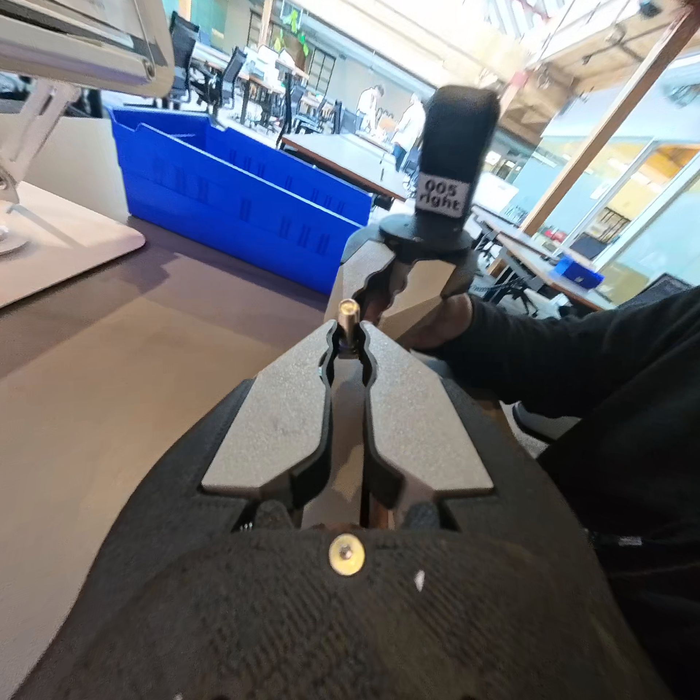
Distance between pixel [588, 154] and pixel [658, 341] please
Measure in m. around 4.63m
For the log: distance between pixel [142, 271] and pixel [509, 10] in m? around 7.18m
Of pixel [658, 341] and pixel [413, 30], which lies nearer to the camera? pixel [658, 341]
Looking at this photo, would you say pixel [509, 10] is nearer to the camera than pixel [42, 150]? no
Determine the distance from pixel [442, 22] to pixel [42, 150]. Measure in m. around 6.96m
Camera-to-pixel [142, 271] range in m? around 0.28m
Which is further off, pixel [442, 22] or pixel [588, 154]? pixel [442, 22]
